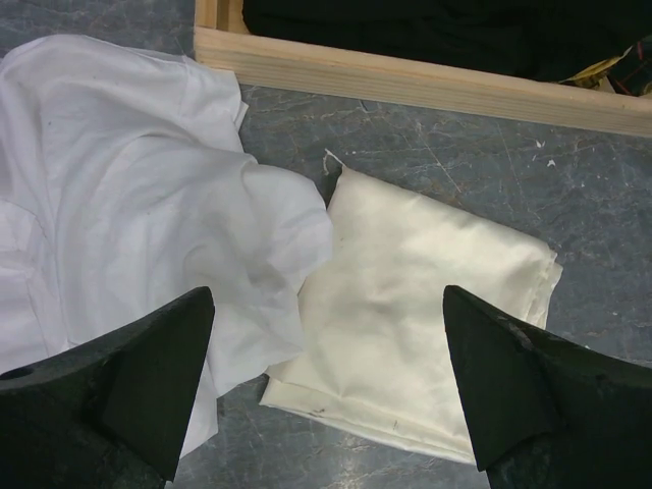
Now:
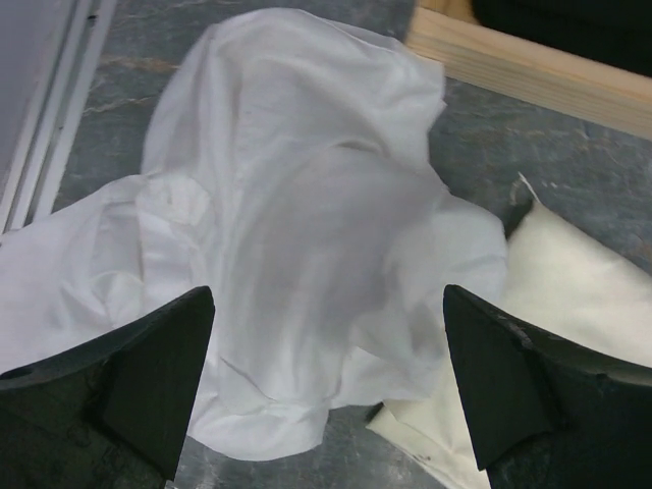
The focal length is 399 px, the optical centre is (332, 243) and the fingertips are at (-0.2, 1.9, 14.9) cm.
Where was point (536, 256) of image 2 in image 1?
[356, 209]
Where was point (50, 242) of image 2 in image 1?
out of view
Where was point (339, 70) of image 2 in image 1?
[140, 87]
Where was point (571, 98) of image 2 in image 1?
[341, 81]
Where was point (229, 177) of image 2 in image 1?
[45, 183]
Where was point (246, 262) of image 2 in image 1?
[76, 247]
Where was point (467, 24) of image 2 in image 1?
[241, 35]
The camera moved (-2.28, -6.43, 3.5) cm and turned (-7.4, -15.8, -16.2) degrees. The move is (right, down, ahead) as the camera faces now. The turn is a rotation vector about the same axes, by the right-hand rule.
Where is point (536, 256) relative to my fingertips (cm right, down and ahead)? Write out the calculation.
Same point in image 1: (356, 209)
Lens distortion: small
Corrected for the turn = (356, 209) rotated by (7.4, 15.8, 16.2) degrees = (489, 178)
Disparity in y = 178 - 256 = -78 px
Pixels from centre = 178 - 243 = -65 px
Depth = (focal length * move down - pixels from centre * move ahead) / disparity = (399 * (-6.43) - (-65) * 3.5) / (-78) = (-2565.57 - (-227.5)) / (-78) = -2338.07 / (-78) = 30.0 cm
Right of the camera: about 15.5 cm
Down from the camera: about 0.9 cm
Offset = (right, down, depth) - fingertips = (15.5, 0.9, 30.0) - (-0.2, 1.9, 14.9) = (15.7, -1.0, 15.1) cm
Between the fingers? no
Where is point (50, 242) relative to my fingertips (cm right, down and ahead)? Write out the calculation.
Same point in image 1: out of view, so can't triangulate
Depth: about 28.1 cm
Right of the camera: about -20.1 cm
Down from the camera: about -0.1 cm
Offset = (right, down, depth) - fingertips = (-20.1, -0.1, 28.1) - (-0.2, 1.9, 14.9) = (-19.9, -2.0, 13.2) cm
Between the fingers? no
